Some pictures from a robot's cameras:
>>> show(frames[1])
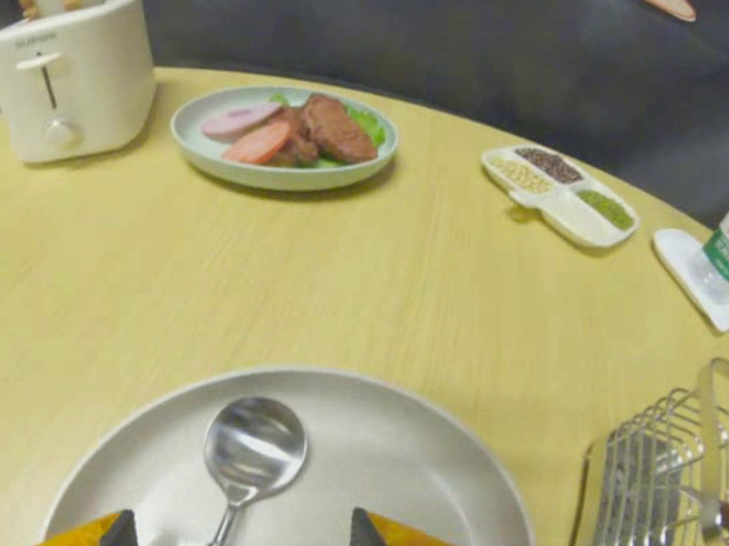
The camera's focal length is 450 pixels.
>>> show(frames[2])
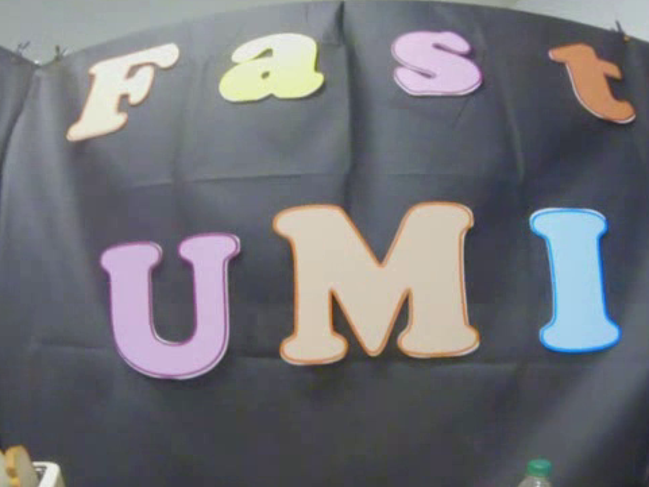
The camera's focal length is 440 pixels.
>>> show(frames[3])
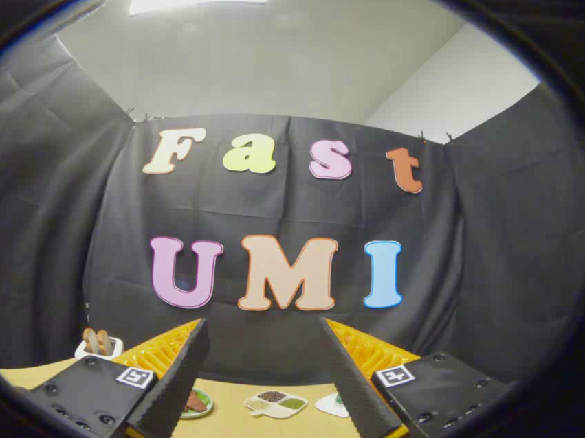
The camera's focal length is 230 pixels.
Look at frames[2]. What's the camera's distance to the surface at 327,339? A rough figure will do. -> The distance from the camera to the surface at 327,339 is 0.74 m.
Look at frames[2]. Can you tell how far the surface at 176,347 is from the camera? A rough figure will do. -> Along the camera's viewing axis, the surface at 176,347 is 0.76 m out.
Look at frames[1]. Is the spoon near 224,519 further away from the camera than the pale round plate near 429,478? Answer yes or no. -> no
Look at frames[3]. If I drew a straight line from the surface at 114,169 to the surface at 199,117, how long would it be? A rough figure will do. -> As the crow flies, the surface at 114,169 to the surface at 199,117 is 0.57 m.
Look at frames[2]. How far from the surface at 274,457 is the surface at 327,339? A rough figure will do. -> Between the surface at 327,339 and the surface at 274,457, the distance is 0.26 m.
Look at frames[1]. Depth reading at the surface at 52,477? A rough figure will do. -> The z-distance from the camera to the surface at 52,477 is 0.15 m.
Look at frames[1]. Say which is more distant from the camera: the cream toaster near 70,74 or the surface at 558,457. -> Of the cream toaster near 70,74 and the surface at 558,457, the camera is farther from the cream toaster near 70,74.
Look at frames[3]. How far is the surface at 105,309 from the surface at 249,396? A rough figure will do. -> A string stretched from the surface at 105,309 to the surface at 249,396 would measure 0.70 m.
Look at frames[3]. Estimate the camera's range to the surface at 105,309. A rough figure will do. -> The surface at 105,309 is at a depth of 0.62 m.
